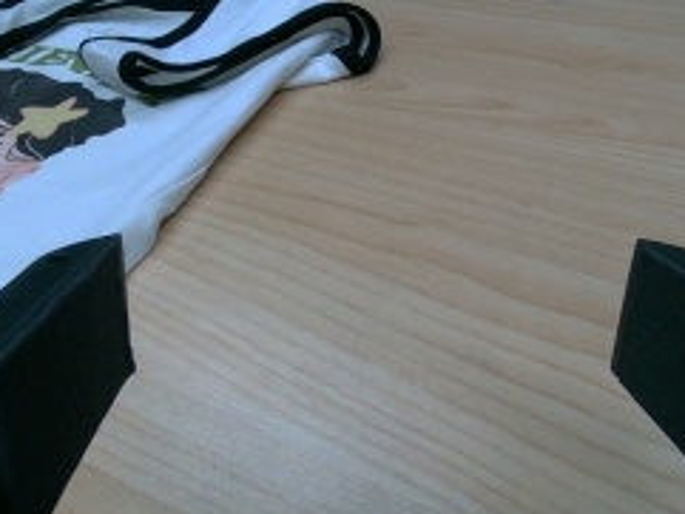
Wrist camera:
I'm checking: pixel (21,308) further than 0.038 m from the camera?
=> Yes.
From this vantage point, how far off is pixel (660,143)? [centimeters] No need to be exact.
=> 24 cm.
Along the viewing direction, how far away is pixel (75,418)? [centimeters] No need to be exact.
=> The depth is 8 cm.
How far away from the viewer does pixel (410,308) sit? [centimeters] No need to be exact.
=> Maybe 18 cm.
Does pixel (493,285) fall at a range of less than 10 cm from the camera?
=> No.
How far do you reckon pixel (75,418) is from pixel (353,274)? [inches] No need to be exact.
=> About 5 in.
